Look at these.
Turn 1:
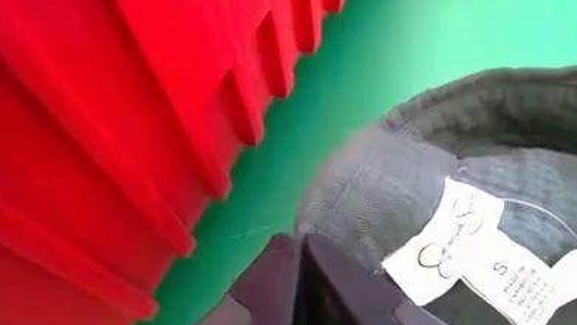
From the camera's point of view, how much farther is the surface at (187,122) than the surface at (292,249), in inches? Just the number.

2.3

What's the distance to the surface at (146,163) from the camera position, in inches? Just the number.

5.6

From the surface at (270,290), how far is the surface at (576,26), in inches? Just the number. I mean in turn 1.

11.5

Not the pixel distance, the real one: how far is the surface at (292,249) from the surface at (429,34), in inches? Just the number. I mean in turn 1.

9.5

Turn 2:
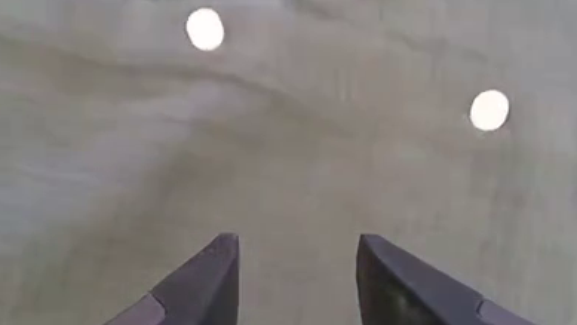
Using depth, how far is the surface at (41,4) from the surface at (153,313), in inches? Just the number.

5.3

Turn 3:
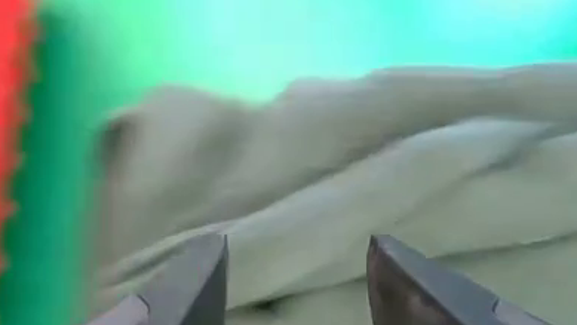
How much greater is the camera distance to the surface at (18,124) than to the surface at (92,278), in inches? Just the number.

2.0

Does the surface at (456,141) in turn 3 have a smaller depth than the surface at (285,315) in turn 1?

no

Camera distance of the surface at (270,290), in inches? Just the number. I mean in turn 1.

2.9

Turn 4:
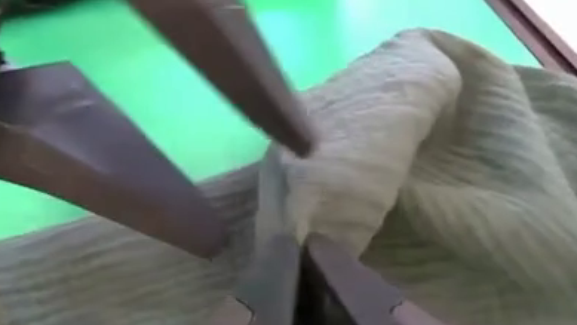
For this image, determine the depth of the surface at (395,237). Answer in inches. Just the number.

6.7

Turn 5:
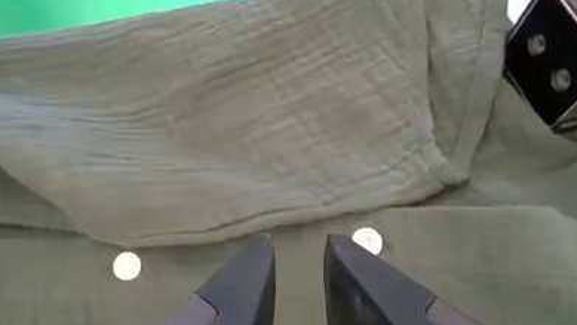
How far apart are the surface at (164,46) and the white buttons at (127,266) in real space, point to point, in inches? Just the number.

3.7

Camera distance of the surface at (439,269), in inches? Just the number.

7.3

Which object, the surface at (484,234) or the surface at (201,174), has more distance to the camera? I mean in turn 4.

surface at (201,174)

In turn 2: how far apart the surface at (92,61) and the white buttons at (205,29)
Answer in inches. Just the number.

1.5

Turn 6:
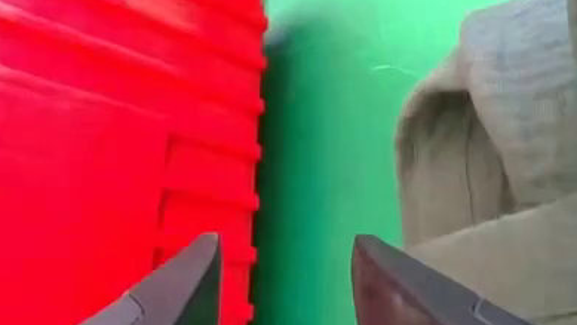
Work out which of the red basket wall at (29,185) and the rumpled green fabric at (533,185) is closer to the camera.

rumpled green fabric

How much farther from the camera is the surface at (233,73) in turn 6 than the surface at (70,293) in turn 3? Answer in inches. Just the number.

1.6

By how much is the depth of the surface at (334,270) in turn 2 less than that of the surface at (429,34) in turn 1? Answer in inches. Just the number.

5.9

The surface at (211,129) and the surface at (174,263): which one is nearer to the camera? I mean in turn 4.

surface at (174,263)

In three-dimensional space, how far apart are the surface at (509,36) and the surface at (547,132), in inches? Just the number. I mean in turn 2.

1.4

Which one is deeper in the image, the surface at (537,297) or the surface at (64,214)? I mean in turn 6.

surface at (64,214)

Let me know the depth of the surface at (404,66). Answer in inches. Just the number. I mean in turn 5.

8.2

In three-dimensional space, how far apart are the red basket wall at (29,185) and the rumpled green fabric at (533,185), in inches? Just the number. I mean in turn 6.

7.5

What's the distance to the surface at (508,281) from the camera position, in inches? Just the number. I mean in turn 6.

5.2

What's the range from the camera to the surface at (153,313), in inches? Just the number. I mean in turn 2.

2.6

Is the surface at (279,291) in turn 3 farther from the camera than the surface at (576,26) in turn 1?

no

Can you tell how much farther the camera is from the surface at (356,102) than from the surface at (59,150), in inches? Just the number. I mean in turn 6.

2.5

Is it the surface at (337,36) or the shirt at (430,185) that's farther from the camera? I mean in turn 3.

surface at (337,36)

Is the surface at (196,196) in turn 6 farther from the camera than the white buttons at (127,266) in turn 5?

yes

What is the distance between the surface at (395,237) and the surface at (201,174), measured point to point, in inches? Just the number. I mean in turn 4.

3.7

